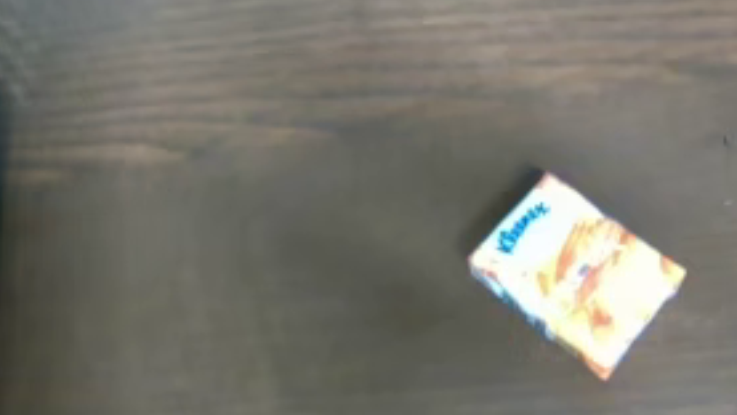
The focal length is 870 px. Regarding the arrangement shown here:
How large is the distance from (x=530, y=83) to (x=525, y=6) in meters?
0.047

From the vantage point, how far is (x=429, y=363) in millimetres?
380

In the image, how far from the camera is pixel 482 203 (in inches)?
16.16

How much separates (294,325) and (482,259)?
0.092 metres

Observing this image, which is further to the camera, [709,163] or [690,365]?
[709,163]

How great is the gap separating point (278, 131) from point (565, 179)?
14.3cm

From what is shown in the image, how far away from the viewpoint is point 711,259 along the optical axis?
388 millimetres

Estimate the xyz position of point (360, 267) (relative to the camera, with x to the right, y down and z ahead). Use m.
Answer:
(-0.004, 0.028, 0.403)

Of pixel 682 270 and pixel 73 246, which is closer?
pixel 682 270

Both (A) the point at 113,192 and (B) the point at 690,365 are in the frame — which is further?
(A) the point at 113,192

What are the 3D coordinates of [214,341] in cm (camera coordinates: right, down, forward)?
(-7.1, 6.2, 39.4)

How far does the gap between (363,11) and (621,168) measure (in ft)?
0.520

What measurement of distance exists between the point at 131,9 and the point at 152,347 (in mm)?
198

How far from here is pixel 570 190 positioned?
40.9 cm

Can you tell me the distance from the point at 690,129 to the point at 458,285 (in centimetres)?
13.6

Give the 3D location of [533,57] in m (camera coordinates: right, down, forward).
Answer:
(0.083, -0.076, 0.443)

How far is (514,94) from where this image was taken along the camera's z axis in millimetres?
435

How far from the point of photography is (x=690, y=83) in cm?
42.7

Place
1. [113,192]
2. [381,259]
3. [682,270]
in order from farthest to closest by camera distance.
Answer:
[113,192]
[381,259]
[682,270]

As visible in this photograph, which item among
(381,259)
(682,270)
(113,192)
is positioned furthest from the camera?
(113,192)

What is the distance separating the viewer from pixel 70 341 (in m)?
0.401

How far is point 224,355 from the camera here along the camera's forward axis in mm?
391

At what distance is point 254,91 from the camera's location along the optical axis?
1.479ft
